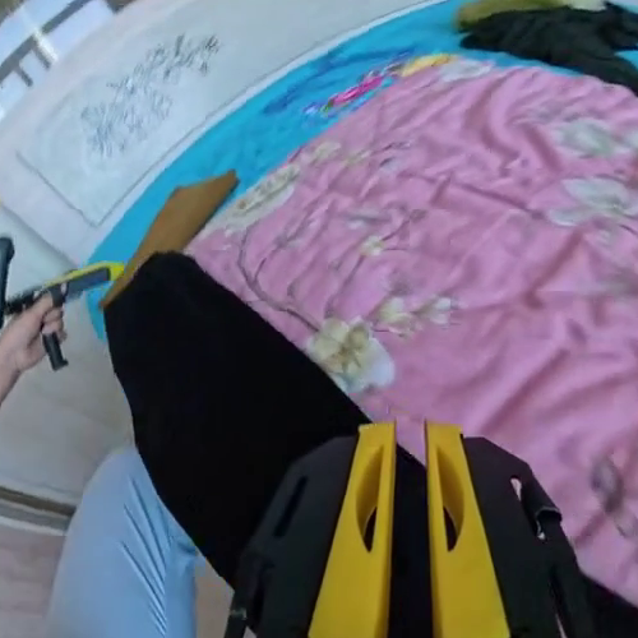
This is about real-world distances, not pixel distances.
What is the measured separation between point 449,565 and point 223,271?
510mm

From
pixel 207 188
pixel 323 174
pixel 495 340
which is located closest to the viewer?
pixel 495 340

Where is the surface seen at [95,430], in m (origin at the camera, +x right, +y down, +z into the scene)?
(-0.957, 0.389, 1.332)

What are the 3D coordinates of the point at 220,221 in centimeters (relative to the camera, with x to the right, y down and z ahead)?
(-17.9, -17.8, 64.8)

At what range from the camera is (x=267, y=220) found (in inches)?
22.22

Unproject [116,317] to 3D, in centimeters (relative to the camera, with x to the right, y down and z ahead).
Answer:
(-33.8, -2.0, 57.2)

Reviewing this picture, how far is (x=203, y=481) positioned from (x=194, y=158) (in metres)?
0.931

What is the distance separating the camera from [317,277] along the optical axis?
0.416m

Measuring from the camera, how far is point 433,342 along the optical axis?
0.295m

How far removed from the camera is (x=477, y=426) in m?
0.236

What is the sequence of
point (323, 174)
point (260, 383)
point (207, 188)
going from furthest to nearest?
1. point (207, 188)
2. point (323, 174)
3. point (260, 383)

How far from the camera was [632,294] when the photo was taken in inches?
9.37

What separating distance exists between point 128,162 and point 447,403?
1.134 metres

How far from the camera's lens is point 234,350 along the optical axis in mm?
402

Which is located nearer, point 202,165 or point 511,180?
point 511,180

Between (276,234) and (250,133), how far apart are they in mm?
550

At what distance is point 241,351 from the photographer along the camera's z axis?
0.397m

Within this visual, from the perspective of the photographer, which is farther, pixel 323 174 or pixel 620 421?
pixel 323 174

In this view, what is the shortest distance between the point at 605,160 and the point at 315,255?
377 millimetres

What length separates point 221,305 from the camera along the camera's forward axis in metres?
0.464

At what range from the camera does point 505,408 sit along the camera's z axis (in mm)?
233

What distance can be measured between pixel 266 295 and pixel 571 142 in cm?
43.4

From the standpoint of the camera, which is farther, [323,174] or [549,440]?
[323,174]
